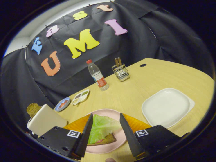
**Question:** depth from camera for the pale green lettuce leaf at pixel [102, 127]
Answer in cm. A rough figure will do. Return JSON.
**Answer:** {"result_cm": 17}

**Question:** Give me the direct distance from the square white plastic tray at pixel [166, 106] to pixel [144, 81]. Answer in cm. A rough figure will do. Return JSON.
**Answer:** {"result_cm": 22}

**Question:** Give me the depth of the square white plastic tray at pixel [166, 106]. Answer in cm. A rough figure will do. Return JSON.
**Answer:** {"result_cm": 15}

**Question:** Which has the larger distance to the camera, pixel [144, 81] or the white divided dish at pixel [81, 96]? Return JSON.
**Answer:** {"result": "white divided dish at pixel [81, 96]"}

**Question:** Tell me which of the pale wooden table at pixel [159, 74] and pixel [64, 95] sits nearer to the lens. Return JSON.
**Answer:** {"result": "pale wooden table at pixel [159, 74]"}

**Question:** Check: pixel [136, 35] nearer than 51 centimeters to camera? Return JSON.
**Answer:** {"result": false}

